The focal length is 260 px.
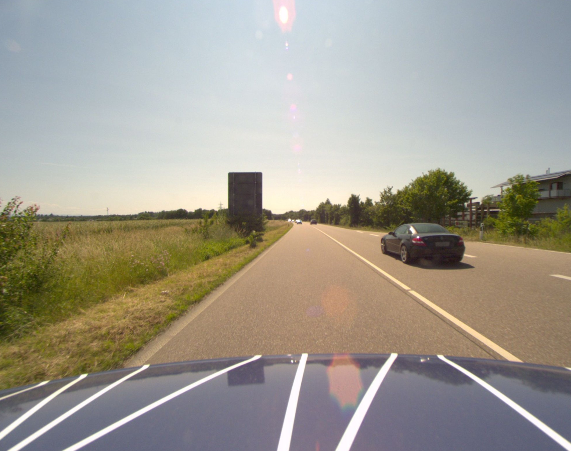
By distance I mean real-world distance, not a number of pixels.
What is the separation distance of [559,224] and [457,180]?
12371mm

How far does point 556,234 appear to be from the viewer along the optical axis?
18.8 meters

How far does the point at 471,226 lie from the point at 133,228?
3941 centimetres

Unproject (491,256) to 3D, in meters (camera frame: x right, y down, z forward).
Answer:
(4.31, 0.66, 5.19)

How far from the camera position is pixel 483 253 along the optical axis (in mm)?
5284

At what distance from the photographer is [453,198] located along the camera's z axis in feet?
97.7

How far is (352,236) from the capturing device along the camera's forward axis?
74.3 ft

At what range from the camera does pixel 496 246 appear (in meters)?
5.32

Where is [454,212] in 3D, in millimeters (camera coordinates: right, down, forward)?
(21647, -1742, 32177)

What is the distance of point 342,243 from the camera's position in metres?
16.8

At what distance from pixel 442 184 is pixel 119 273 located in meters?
28.3

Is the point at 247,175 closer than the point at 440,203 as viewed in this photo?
Yes

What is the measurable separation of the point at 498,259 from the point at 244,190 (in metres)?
18.4

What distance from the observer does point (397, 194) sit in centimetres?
3588

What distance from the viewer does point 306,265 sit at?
9.43 metres

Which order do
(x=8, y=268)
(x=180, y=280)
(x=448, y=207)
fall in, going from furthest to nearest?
(x=448, y=207)
(x=180, y=280)
(x=8, y=268)

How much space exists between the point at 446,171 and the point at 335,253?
2576 cm

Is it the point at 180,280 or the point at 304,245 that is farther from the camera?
the point at 304,245

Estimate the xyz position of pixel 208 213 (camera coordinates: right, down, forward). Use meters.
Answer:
(-4.91, -0.78, 17.67)

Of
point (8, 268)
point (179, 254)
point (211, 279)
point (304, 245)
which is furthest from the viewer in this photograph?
point (304, 245)

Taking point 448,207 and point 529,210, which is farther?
point 448,207

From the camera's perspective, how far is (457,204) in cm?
3004

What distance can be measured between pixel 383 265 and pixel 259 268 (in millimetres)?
4292
